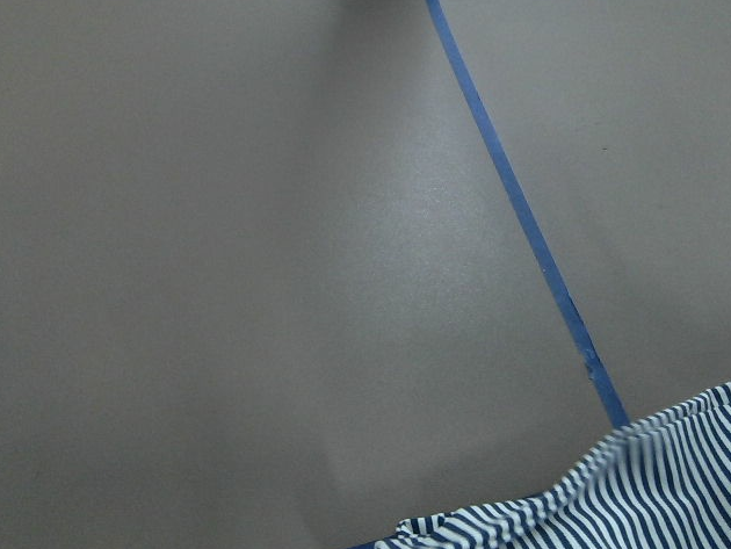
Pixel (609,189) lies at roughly 30 cm from the camera.
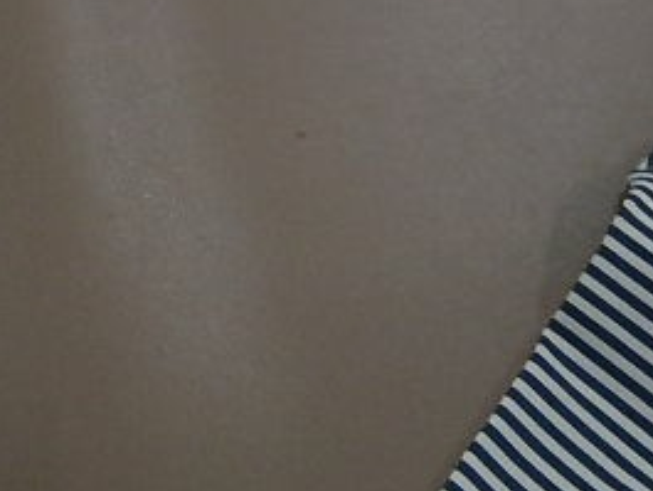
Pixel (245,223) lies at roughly 33 cm from the camera.
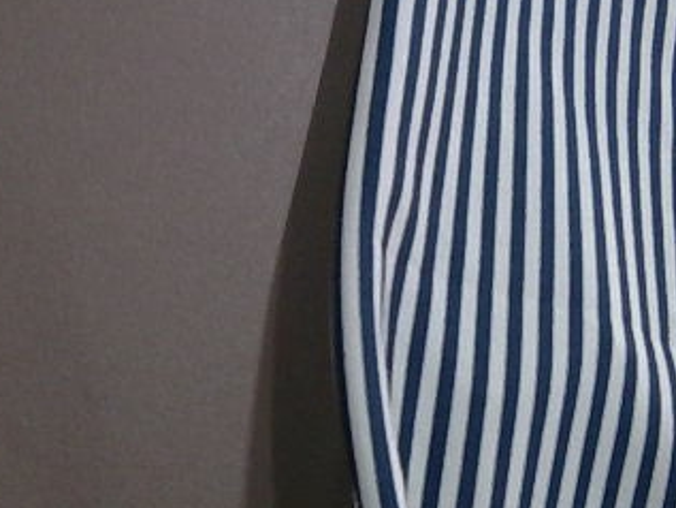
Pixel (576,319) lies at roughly 20 cm from the camera.
